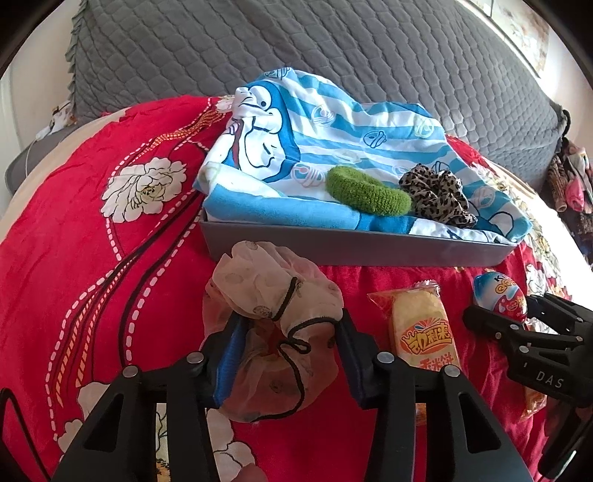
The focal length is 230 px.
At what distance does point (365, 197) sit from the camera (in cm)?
14.2

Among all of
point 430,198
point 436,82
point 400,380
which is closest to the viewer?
point 400,380

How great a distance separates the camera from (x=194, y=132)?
0.801ft

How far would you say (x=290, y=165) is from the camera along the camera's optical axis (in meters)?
0.225

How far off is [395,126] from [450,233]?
18.6cm

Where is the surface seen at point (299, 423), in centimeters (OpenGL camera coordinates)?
(0.3, -8.8, -9.5)

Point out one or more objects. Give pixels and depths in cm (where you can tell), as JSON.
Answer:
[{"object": "pale sheer scrunchie", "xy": [274, 297], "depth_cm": 9.5}, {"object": "blue striped cartoon cloth", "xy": [315, 122], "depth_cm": 26.5}, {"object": "grey tray", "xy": [334, 248], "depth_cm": 14.8}, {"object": "leopard scrunchie", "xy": [434, 193], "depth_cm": 17.2}, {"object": "green hair band", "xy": [367, 193]}, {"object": "egg", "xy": [500, 293]}]

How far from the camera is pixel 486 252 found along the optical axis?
159 mm

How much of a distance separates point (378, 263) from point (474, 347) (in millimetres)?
107

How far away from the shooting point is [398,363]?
0.070 metres

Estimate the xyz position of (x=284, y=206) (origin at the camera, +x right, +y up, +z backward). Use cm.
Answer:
(-0.5, 2.7, -12.5)

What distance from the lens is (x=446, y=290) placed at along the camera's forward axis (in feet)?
0.506

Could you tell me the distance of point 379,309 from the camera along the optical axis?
0.463 feet

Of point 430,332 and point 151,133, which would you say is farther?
point 151,133

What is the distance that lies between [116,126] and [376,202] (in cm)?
38.3

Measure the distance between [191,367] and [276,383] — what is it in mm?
39

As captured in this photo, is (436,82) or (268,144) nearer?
(268,144)

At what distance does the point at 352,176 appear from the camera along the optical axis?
0.162m
